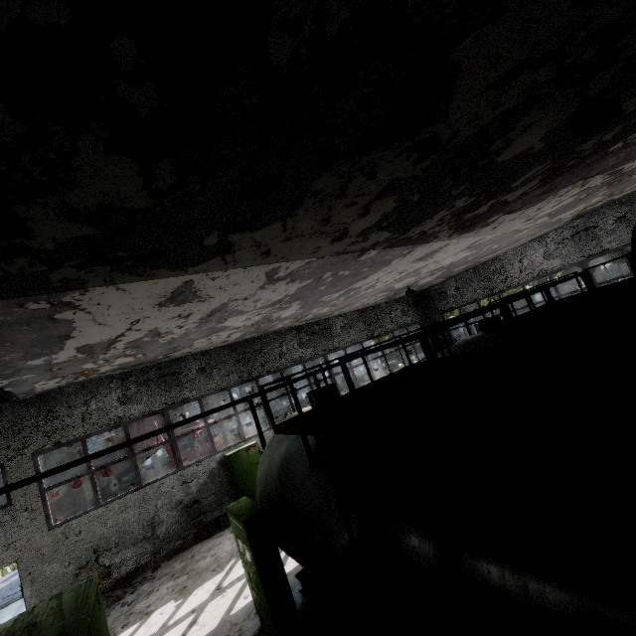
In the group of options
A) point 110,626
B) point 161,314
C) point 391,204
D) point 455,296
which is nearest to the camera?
point 391,204

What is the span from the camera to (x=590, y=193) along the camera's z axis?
10133 millimetres

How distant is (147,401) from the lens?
12.4 metres

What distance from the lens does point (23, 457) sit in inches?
403

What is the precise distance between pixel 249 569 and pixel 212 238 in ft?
21.1

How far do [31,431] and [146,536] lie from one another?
17.2ft

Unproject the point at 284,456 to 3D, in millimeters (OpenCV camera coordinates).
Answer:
(-696, 2898, 6648)

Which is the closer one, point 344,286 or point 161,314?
point 161,314

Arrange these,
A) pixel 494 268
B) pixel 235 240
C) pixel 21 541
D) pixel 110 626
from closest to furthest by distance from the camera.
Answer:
pixel 235 240
pixel 110 626
pixel 21 541
pixel 494 268

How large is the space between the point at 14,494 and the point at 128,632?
18.4 ft

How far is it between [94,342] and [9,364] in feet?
5.16

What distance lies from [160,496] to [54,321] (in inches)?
361

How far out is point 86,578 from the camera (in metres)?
4.51

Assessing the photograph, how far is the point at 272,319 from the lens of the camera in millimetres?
12391

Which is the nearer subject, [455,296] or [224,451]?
[224,451]

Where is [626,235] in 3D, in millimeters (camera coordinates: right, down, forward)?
(12743, -3427, 13133)

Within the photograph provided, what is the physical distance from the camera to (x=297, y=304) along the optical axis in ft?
36.8

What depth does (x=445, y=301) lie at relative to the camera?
810 inches

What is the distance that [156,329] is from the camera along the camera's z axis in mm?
8047

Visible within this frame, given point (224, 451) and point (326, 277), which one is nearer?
point (326, 277)

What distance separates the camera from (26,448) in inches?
407

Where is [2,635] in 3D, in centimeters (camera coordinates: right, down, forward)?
(-374, 376, 377)

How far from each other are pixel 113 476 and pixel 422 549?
65.3 feet
